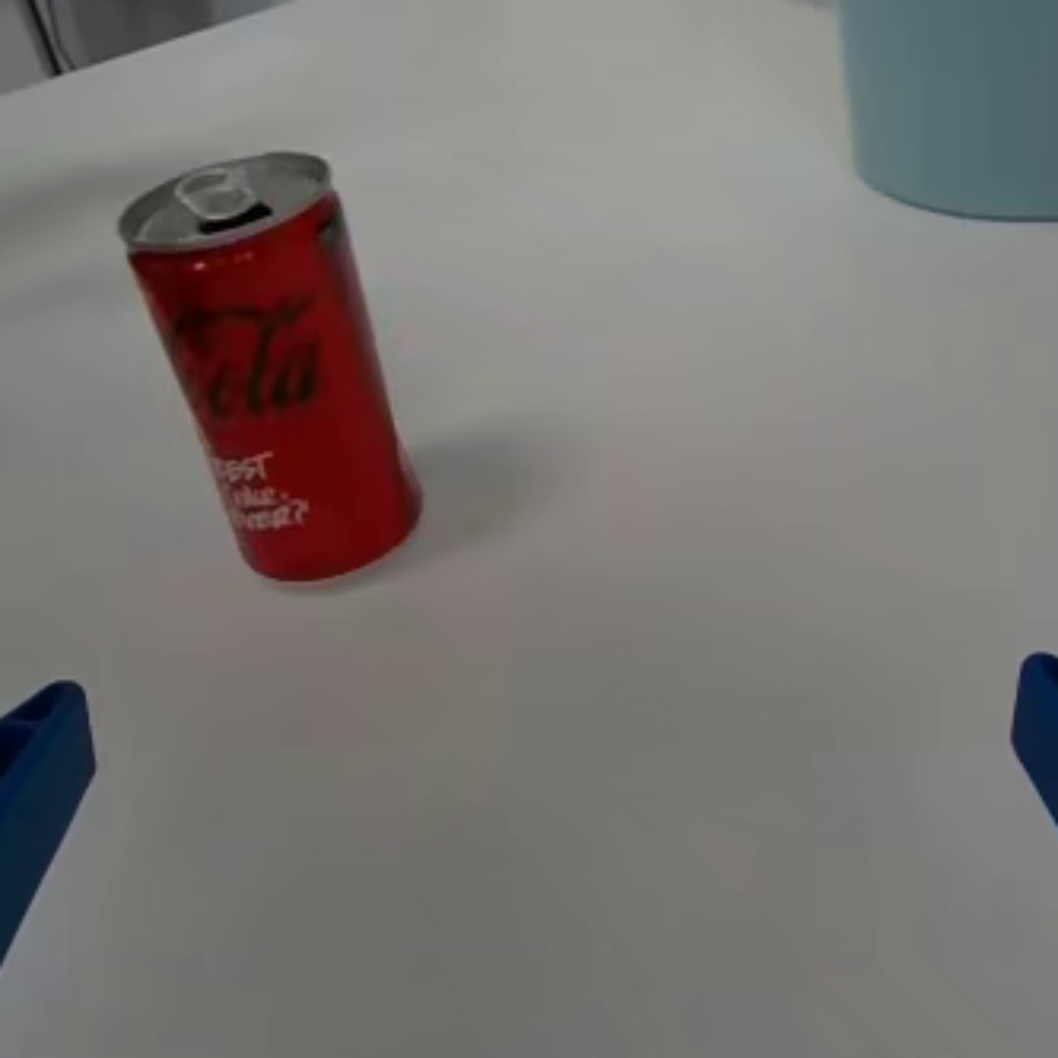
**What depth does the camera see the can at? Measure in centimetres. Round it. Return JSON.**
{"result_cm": 29}

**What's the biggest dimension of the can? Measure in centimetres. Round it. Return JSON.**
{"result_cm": 11}

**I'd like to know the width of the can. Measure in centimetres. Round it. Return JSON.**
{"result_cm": 5}

